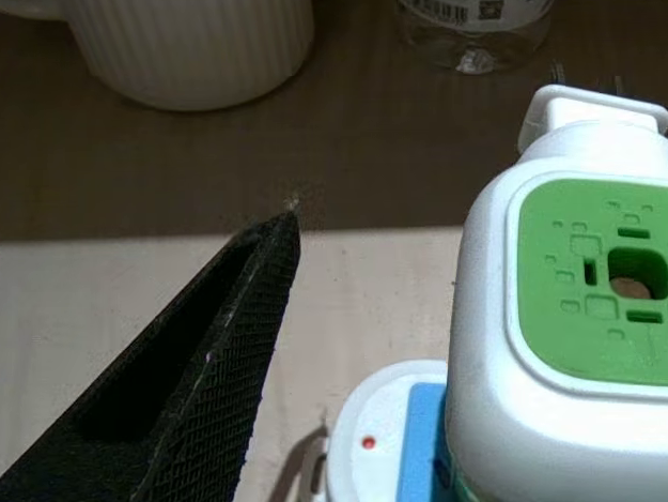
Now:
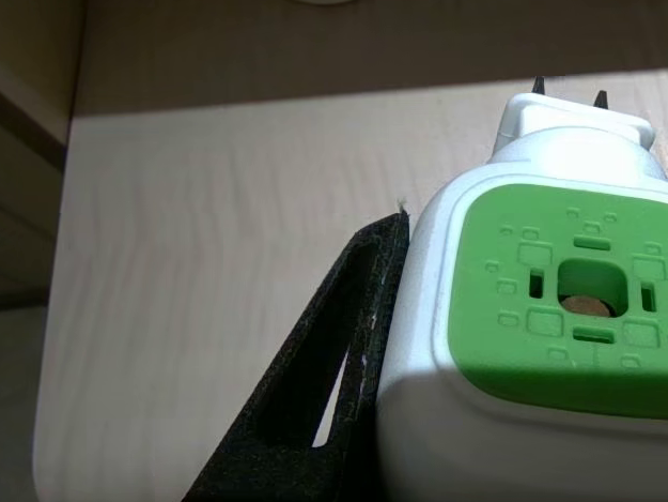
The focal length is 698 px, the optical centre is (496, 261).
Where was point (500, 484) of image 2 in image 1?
moved
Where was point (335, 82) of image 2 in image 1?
[172, 218]
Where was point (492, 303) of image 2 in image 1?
moved
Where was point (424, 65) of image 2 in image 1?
[323, 200]
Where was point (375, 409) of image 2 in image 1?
on the gripper
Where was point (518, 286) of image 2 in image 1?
moved
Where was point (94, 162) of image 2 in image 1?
out of view
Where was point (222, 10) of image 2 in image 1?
[18, 110]
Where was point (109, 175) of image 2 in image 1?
out of view
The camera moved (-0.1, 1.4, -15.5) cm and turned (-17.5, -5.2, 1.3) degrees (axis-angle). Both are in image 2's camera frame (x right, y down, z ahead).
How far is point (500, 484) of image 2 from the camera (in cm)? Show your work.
Same point in image 1: it moved, so can't triangulate
Depth ≈ 7.2 cm
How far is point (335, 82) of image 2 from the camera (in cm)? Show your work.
Same point in image 1: (172, 218)
Lens distortion: small
Corrected for the turn = (172, 218) rotated by (17.5, 5.2, -1.3) degrees = (225, 6)
Shift in x = 225 − 335 = -110 px
Pixels from centre = 225 − 496 = -271 px
Depth = (focal length × move right − pixels from centre × move ahead) ÷ shift = (698 × (-0.1) − (-271) × (-15.5)) ÷ (-110) = (-69.8 − 4200.5) ÷ (-110) = -4270.3 ÷ (-110) = 38.8 cm
